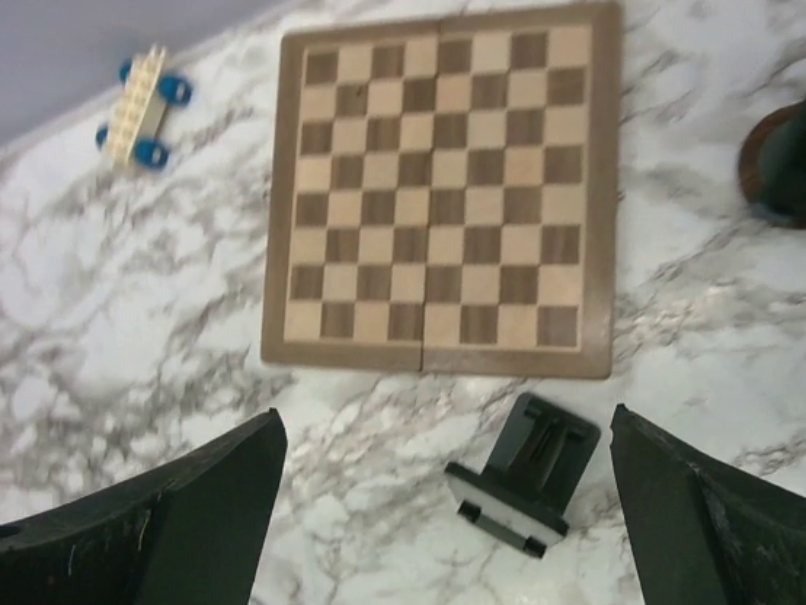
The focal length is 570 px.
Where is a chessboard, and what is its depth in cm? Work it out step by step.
Pixel: (444, 167)
Edges: (272, 178), (615, 190)
Apparent size = √((615 - 272)² + (190 - 178)²) = 343 px
Actual size ≈ 28.5 cm
Depth = focal length · actual size / apparent size = 570 · 28.5 / 343 = 47.4 cm
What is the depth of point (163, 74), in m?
0.52
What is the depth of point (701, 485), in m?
0.09
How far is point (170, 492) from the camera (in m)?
0.10
